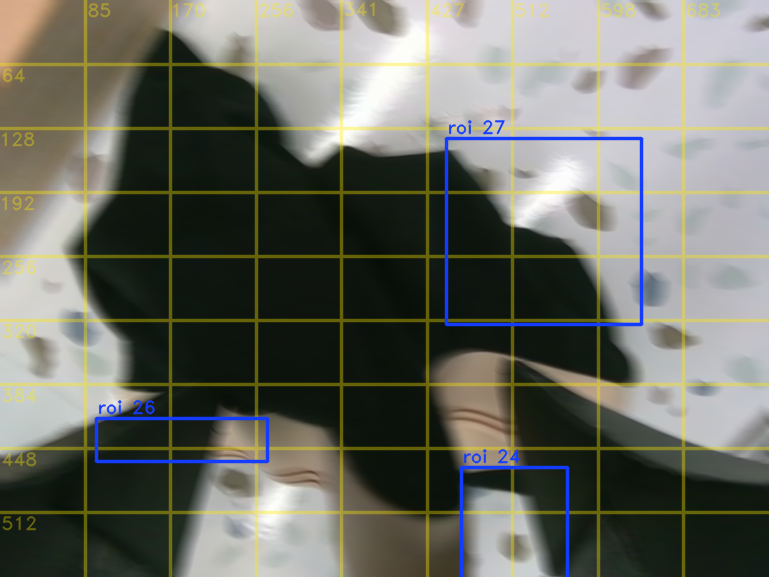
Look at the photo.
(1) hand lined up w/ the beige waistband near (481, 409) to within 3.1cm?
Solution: No
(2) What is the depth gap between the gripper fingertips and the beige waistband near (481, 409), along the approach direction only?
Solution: 1.1cm
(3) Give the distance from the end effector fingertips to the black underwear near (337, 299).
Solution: 3.8cm
